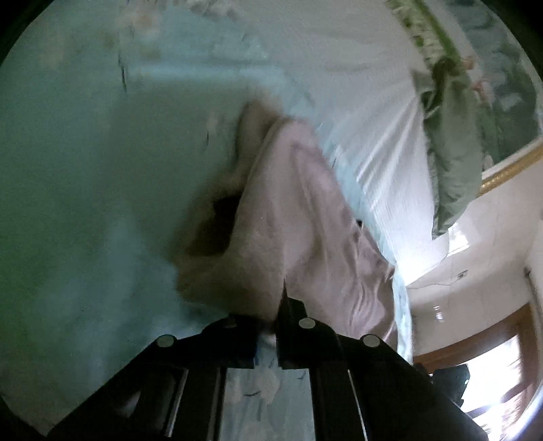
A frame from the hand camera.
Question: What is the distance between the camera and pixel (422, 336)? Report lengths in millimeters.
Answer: 1283 millimeters

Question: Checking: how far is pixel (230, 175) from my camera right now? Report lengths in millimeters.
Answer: 155 millimeters

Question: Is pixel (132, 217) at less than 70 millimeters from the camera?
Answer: no

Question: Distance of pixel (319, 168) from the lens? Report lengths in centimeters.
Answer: 27.7 centimeters

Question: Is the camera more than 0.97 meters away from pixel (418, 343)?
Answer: yes

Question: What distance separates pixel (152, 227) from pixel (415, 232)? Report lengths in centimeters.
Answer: 82.0 centimeters

